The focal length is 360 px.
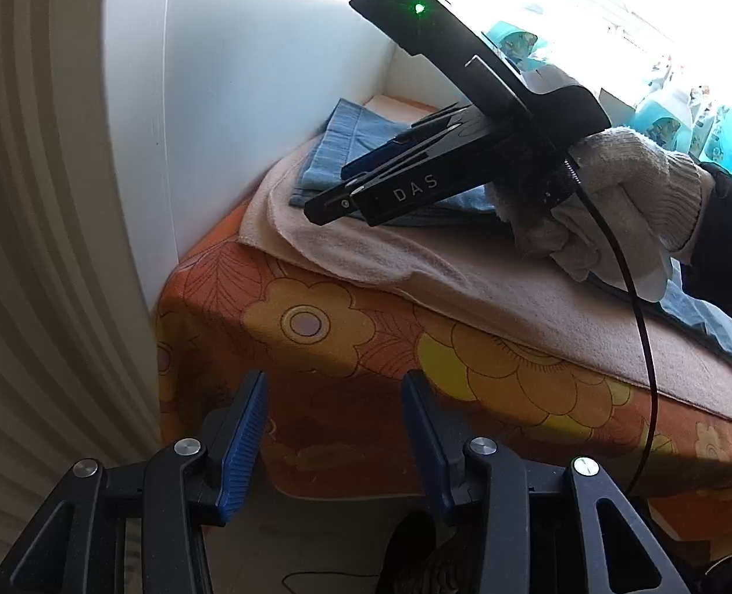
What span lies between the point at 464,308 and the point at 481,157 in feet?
0.286

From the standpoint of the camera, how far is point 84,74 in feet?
0.265

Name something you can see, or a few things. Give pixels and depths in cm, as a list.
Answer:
- orange flowered cover (342,341): 17.3 cm
- green light (420,7): 12.6 cm

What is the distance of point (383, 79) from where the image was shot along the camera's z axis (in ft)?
1.860

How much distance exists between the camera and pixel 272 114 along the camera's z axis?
229 mm

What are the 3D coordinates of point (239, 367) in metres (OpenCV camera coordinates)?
(-0.071, 0.040, 0.189)

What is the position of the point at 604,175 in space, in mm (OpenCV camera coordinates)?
(137, -67, 161)

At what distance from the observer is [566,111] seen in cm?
13.9

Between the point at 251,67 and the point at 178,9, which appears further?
the point at 251,67

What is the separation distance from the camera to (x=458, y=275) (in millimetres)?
219

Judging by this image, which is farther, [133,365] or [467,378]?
[133,365]

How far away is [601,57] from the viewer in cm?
49.1

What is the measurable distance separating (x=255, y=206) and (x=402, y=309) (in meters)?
0.117

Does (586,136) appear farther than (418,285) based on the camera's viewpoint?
No

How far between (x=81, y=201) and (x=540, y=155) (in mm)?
228

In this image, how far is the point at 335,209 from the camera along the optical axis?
7.70 inches

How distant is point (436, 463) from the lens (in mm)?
70

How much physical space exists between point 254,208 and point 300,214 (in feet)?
0.102
